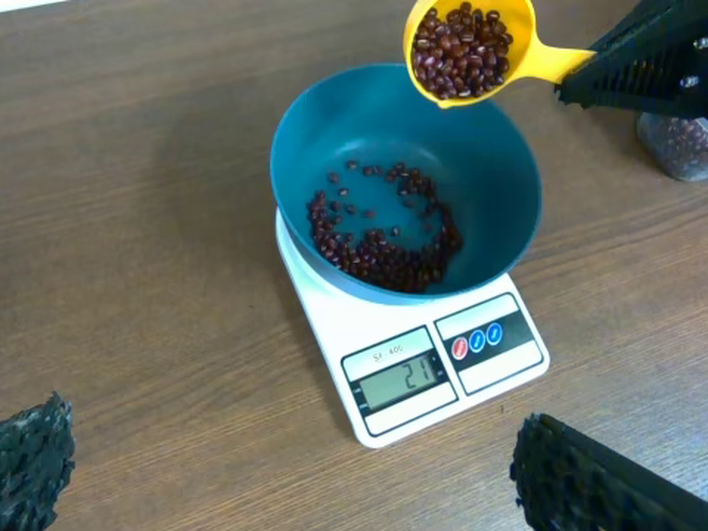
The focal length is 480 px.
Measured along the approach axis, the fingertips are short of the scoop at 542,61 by 20.5 cm.
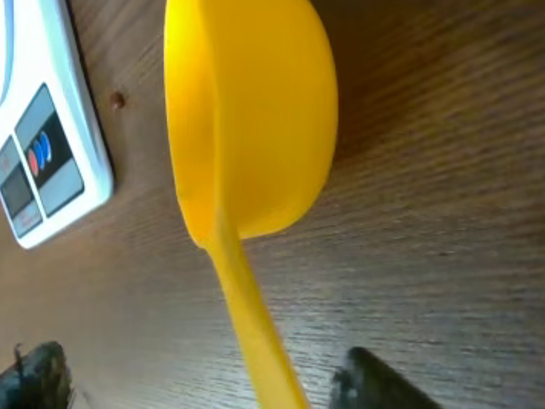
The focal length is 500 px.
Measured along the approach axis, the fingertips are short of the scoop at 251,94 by 2.2 cm.
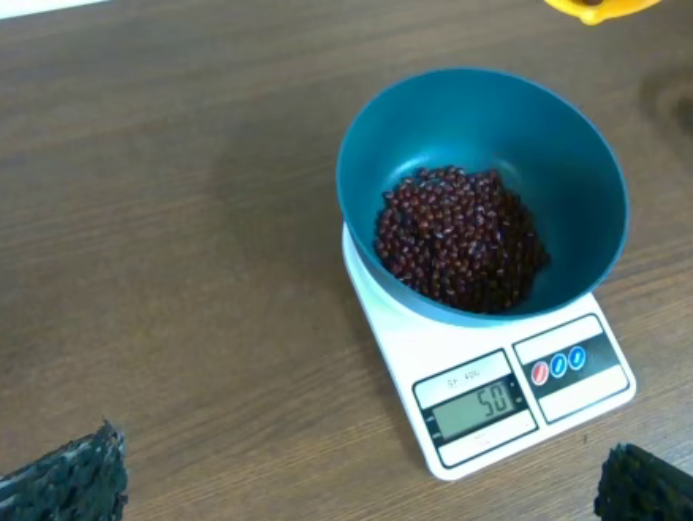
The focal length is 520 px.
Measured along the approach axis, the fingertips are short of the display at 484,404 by 18.9 cm.
